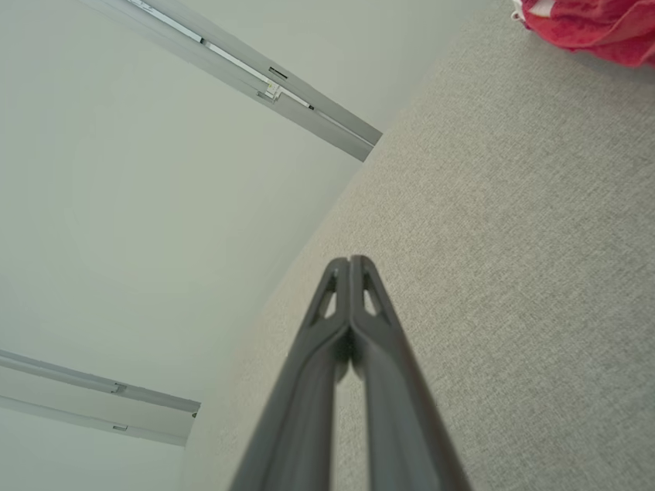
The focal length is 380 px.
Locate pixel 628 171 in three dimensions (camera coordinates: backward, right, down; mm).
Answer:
(-174, 143, -35)

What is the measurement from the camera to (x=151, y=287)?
0.834 metres

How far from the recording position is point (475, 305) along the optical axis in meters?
0.219

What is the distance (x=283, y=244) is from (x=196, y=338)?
1.160 ft

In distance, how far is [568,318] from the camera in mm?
171

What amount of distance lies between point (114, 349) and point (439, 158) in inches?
36.73

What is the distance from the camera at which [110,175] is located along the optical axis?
685 millimetres

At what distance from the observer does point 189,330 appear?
91.3 centimetres

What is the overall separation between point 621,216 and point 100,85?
700mm

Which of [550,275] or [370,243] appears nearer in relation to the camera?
[550,275]

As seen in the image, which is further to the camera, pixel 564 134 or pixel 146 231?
pixel 146 231

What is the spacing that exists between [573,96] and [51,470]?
1.180 m

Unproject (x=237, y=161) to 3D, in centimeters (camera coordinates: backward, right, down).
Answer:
(-67.3, -15.9, -14.9)

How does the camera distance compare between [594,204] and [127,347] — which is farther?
[127,347]

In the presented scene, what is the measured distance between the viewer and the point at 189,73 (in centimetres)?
58.9

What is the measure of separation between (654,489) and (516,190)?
0.517ft

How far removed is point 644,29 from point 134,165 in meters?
0.711

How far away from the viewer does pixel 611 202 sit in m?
0.175

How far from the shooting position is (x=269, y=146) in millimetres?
658

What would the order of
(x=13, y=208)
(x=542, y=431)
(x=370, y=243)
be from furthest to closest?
(x=13, y=208), (x=370, y=243), (x=542, y=431)

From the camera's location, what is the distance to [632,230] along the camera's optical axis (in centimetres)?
16.2

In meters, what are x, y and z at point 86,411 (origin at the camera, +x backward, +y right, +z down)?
(-0.989, -0.624, 0.432)

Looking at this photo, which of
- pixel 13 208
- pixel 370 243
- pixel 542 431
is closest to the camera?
pixel 542 431
